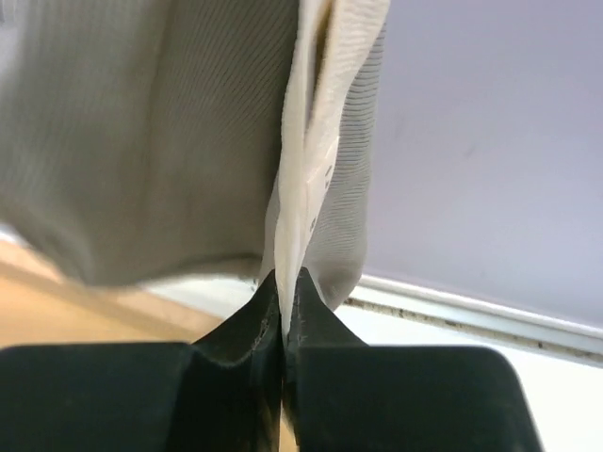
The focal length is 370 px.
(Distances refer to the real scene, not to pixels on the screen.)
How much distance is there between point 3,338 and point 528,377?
1.413 feet

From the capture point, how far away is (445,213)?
0.922 feet

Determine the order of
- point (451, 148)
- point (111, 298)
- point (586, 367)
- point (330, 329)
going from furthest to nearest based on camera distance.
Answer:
point (586, 367) > point (111, 298) > point (451, 148) > point (330, 329)

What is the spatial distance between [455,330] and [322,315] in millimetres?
290

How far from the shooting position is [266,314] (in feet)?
0.313

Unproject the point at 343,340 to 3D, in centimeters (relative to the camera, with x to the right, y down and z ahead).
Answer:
(0.9, 2.4, 7.9)

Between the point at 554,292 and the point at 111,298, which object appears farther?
the point at 554,292

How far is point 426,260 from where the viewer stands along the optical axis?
0.336m

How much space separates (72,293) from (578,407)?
420 millimetres

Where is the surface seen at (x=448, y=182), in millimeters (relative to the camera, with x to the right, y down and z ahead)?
(99, -32, 255)

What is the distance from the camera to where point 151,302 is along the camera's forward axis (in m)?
0.268

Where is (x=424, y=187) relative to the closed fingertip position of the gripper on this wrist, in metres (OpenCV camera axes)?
(0.091, -0.048, 0.115)

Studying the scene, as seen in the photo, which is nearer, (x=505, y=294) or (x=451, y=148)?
(x=451, y=148)

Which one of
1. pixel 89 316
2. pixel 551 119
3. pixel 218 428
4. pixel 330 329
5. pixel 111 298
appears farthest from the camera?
pixel 89 316

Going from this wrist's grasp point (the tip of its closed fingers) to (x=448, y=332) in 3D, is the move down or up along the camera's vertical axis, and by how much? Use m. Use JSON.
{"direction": "down", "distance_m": 0.076}

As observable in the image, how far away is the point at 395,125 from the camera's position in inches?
8.90

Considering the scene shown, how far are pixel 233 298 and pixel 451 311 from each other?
0.205 m

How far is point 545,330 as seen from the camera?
349mm

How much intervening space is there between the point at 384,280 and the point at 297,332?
0.950 ft

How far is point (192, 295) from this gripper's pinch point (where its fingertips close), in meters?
0.204

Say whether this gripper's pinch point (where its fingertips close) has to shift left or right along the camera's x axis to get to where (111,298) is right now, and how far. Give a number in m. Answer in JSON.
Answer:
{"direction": "left", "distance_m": 0.135}

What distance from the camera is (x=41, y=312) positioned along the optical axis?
0.989ft

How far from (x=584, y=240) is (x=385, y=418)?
32.2cm

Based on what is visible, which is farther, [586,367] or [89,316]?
[586,367]

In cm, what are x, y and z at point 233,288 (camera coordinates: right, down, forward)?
(-6.3, 5.4, 33.5)

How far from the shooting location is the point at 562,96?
19.2 centimetres

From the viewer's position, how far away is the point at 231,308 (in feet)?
1.062
